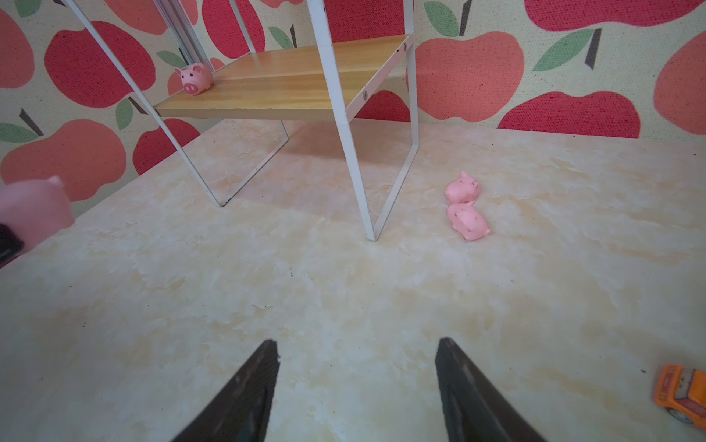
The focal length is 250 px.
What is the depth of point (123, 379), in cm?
25.6
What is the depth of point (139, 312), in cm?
30.9
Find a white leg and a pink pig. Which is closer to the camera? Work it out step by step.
White leg: pixel (322, 32), depth ≈ 16.7 cm
Pink pig: pixel (197, 79), depth ≈ 31.0 cm
Depths: 16.7 < 31.0
Closer to the camera: white leg
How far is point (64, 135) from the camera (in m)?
0.503
